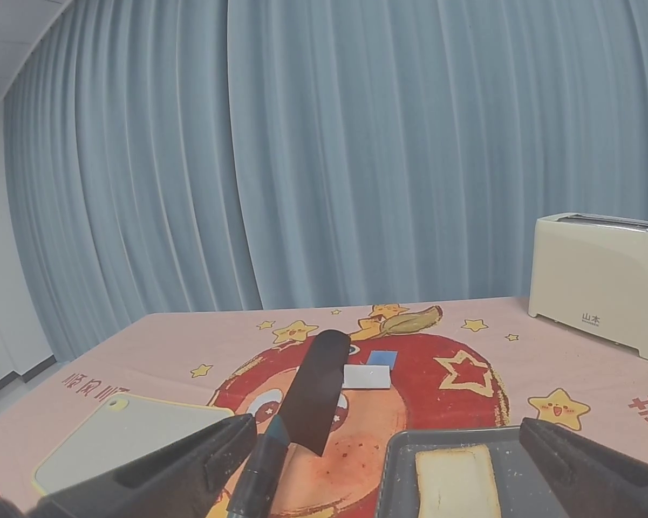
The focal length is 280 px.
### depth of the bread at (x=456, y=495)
That's 13.4 cm.

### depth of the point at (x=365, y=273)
That's 104.4 cm.

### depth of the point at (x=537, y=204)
That's 77.0 cm.

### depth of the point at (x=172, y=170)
That's 123.4 cm.

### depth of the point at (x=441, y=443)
That's 19.6 cm.

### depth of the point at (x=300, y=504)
That's 17.9 cm.

